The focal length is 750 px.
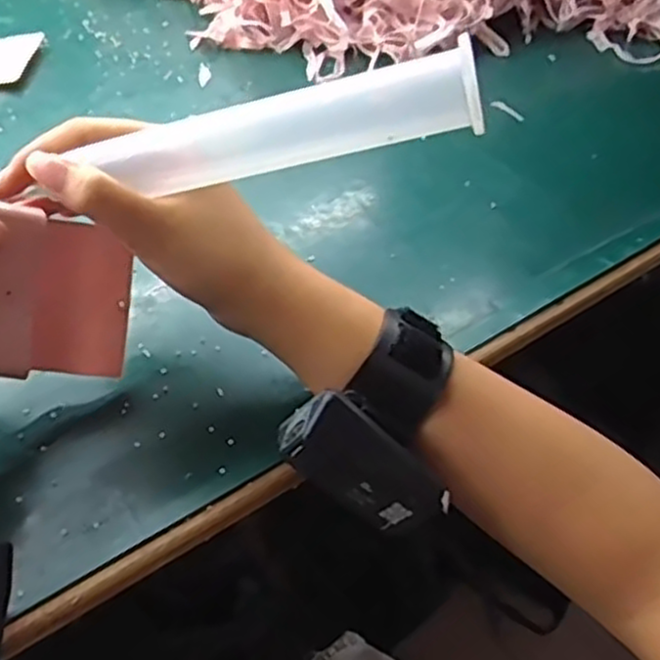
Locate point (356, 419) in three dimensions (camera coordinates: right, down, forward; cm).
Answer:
(1.1, 3.6, 30.1)

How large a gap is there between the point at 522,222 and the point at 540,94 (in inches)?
6.48

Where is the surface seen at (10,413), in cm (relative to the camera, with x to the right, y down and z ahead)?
(-14.7, 3.8, 34.2)

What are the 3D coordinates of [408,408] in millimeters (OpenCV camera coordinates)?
(34, 34, 322)

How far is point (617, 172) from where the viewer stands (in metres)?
0.52

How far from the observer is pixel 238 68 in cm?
58.5

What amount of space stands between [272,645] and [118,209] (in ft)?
1.77

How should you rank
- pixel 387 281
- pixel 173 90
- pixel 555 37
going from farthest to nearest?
pixel 555 37 > pixel 173 90 > pixel 387 281

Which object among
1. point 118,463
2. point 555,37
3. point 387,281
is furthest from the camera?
point 555,37

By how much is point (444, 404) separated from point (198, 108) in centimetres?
33.1

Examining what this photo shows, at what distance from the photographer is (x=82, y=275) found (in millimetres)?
348

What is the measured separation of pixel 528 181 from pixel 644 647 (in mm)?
306

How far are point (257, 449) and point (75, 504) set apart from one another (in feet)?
0.27

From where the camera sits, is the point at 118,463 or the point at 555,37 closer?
the point at 118,463

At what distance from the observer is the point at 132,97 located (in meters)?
0.54

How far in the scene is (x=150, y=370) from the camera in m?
0.37

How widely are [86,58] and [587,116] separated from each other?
1.231 feet

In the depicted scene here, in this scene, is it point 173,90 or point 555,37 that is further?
point 555,37

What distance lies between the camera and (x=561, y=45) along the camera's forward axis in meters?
0.65

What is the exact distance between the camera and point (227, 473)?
1.073 ft

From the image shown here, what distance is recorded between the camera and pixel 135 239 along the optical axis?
0.29 m

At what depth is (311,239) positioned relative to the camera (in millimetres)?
449
